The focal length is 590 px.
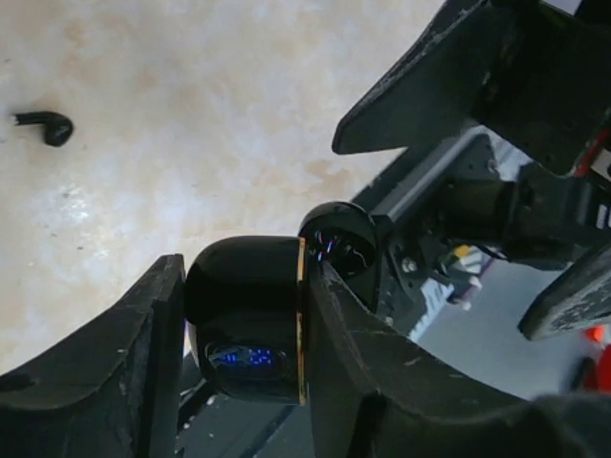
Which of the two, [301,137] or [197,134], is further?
[301,137]

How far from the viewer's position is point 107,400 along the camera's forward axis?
0.069 meters

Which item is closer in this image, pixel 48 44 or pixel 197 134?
pixel 48 44

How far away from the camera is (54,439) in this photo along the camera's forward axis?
50 millimetres

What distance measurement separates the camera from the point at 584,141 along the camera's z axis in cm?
21.0

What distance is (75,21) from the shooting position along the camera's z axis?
30.3cm

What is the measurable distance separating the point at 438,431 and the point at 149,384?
0.063m

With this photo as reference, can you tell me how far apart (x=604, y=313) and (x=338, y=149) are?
8.8cm

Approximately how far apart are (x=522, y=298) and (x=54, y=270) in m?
0.584

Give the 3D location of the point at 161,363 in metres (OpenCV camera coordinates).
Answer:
(-0.028, 0.026, 0.113)

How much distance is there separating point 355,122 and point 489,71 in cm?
6.1

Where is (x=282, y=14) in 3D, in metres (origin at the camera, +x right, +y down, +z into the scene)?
(-0.017, -0.154, 0.414)

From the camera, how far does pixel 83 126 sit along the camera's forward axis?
0.313 m

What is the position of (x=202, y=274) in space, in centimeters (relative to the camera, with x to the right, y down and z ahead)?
(-2.4, 1.1, 13.6)

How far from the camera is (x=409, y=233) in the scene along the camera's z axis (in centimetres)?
54.1

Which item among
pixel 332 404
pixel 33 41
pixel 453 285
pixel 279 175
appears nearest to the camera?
pixel 332 404

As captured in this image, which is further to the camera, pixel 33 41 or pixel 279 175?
pixel 279 175

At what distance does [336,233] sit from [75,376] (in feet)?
0.282

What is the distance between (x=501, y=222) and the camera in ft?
1.717

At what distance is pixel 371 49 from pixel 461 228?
0.604 ft

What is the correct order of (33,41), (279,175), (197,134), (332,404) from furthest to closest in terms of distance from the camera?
(279,175)
(197,134)
(33,41)
(332,404)

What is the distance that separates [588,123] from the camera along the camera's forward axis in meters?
0.208

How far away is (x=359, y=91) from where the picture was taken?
0.486m
